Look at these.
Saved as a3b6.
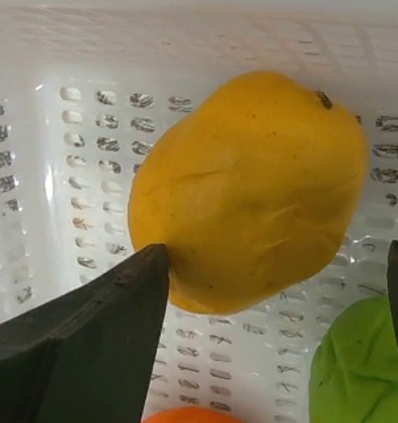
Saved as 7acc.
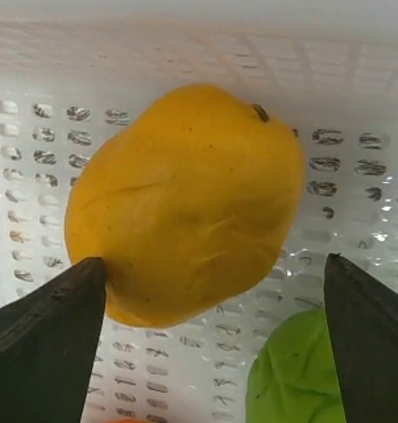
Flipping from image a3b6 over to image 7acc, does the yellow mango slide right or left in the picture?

Left

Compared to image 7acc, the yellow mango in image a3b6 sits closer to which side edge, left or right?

Right

